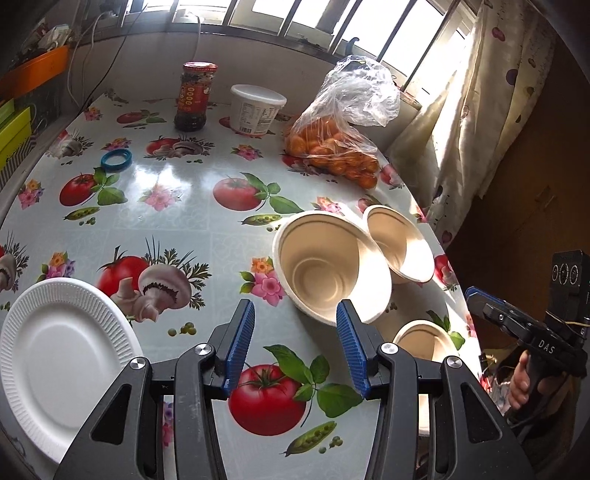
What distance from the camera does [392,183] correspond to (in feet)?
1.57

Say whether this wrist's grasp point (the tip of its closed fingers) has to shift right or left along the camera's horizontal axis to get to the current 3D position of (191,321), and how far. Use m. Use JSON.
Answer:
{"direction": "left", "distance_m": 0.091}

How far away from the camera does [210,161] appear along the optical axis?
324mm

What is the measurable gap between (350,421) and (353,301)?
0.13 metres

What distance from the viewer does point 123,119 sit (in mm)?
328

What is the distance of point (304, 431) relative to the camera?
152mm

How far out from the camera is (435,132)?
1.740 ft

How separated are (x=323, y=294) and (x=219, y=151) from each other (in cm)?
29.0

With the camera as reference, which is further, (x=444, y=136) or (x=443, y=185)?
(x=443, y=185)

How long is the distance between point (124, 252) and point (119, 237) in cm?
2.2

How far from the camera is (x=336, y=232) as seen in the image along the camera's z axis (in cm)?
26.0

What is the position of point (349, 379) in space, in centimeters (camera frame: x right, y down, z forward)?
(5.7, 13.3, 19.8)

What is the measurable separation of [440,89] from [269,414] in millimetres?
867

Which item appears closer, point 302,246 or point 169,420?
point 169,420

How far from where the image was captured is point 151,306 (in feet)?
0.57

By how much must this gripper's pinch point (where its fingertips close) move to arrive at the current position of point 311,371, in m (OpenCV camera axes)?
(0.017, 0.082, 0.062)

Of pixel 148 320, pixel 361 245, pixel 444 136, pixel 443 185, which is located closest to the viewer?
pixel 148 320

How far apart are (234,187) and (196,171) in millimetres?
65

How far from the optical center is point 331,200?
37.1cm

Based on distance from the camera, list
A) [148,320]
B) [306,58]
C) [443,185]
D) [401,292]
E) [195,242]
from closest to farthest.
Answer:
[148,320]
[195,242]
[401,292]
[306,58]
[443,185]

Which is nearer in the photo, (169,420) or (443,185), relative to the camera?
(169,420)

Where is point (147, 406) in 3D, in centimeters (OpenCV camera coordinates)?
(-4.7, 5.1, 4.9)

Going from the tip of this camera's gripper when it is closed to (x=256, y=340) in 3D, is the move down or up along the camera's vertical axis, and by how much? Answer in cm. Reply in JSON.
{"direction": "down", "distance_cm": 5.0}

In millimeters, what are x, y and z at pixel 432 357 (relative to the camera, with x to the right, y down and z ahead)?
(174, 136, 220)

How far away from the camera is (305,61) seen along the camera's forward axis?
434 millimetres

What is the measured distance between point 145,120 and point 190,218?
1.036ft

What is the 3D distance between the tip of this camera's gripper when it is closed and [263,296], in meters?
0.10
